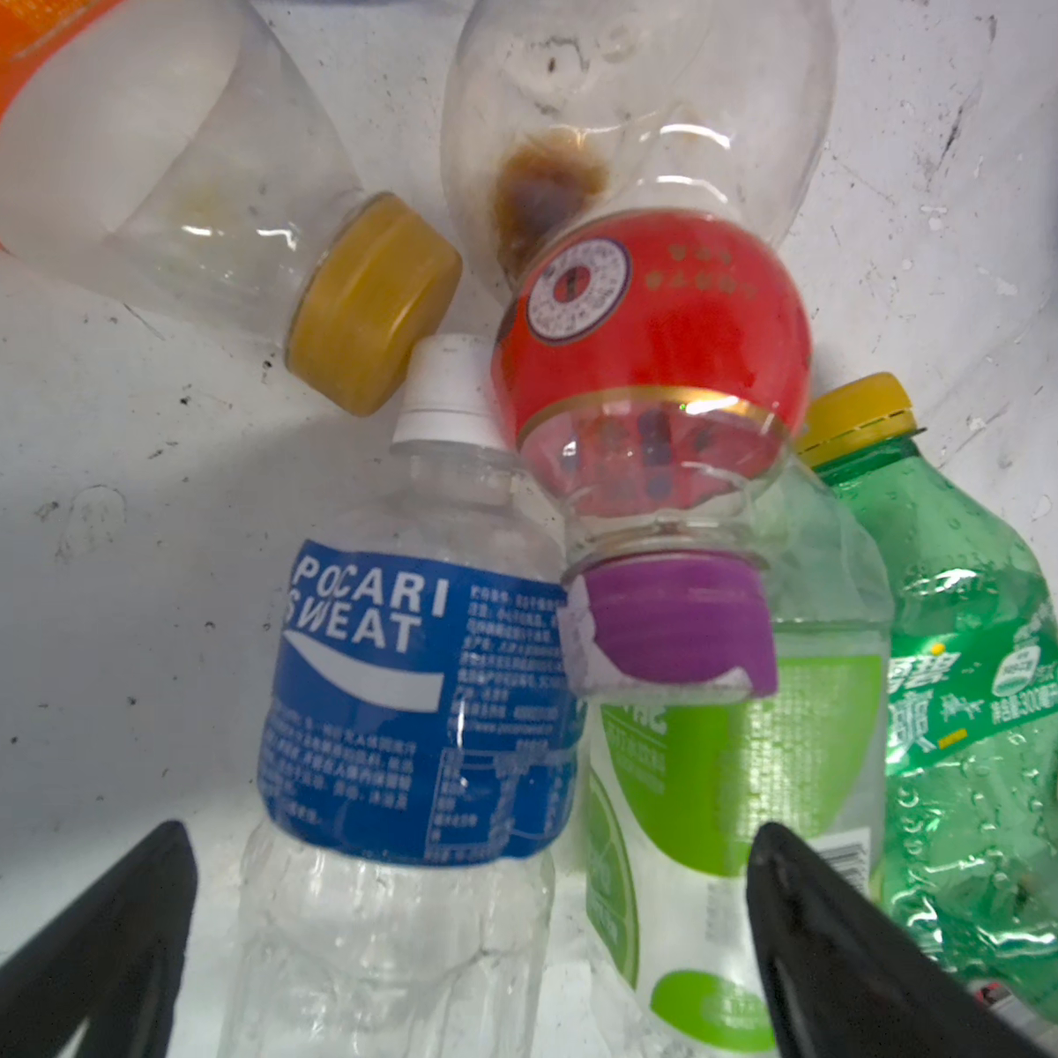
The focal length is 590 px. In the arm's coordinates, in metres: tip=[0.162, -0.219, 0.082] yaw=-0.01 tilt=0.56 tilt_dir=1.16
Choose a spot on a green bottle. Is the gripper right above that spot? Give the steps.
Green bottle: at (989, 883)
Where the gripper would land: (465, 848)
Offset right in the picture ≈ 0.139 m
Offset up in the picture ≈ -0.033 m
Picture right, in the arm's axes = (cos(yaw), sin(yaw)) = (cos(-0.01), sin(-0.01)) = (1.000, -0.010)
Picture up, in the arm's axes = (-sin(yaw), cos(yaw)) = (0.010, 1.000)
Move = offset right × picture right + offset up × picture up = 0.139 × (1.000, -0.010) + (-0.033) × (0.010, 1.000) = (0.139, -0.034) m
New position = tip + move = (0.162, -0.219) + (0.139, -0.034) = (0.301, -0.253) m
Length of the move = √(0.139² + (-0.034)²) = 0.143 m
Lined up (within 0.02 m)? 0.143 ≥ 0.02, so no
